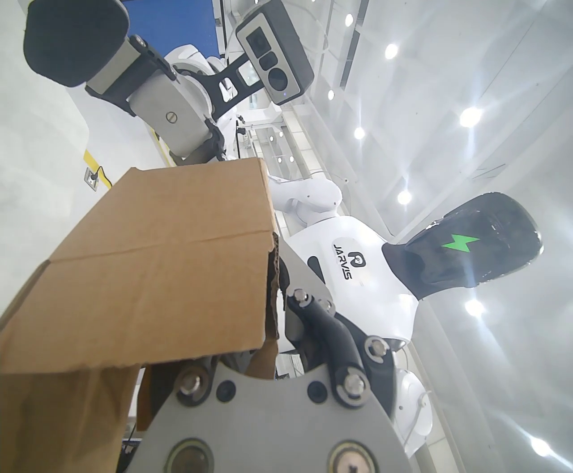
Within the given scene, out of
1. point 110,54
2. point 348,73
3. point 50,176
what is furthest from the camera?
point 348,73

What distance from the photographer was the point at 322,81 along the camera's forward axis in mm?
5333

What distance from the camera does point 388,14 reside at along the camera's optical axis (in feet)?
11.664

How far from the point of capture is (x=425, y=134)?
3679 mm

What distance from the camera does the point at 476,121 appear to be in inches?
118.34

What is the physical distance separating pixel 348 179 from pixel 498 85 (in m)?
3.069

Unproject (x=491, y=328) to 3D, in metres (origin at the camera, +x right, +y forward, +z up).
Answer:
(3.369, 3.065, -1.348)

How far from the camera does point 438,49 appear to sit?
310.3 cm

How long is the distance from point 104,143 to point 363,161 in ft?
16.173

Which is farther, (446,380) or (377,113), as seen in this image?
(377,113)

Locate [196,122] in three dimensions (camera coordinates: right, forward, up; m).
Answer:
(-0.062, 0.169, 0.095)

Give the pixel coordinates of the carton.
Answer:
[156,268]

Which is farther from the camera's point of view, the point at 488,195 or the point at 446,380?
the point at 446,380

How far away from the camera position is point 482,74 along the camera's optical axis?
2.741 meters

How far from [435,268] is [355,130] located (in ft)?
17.989

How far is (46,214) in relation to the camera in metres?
0.342

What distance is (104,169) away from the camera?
1.569 metres

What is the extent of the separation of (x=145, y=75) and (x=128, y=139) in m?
2.530
